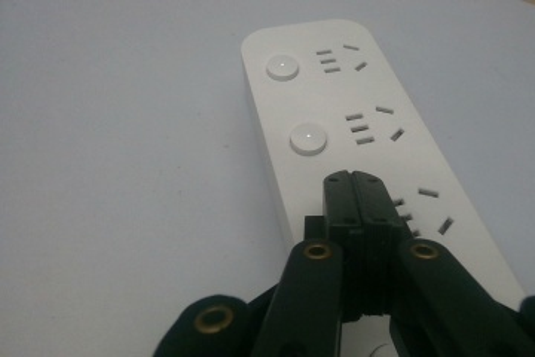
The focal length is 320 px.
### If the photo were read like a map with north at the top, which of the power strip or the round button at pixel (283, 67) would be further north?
the round button

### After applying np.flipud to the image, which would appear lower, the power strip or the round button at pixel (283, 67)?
the round button

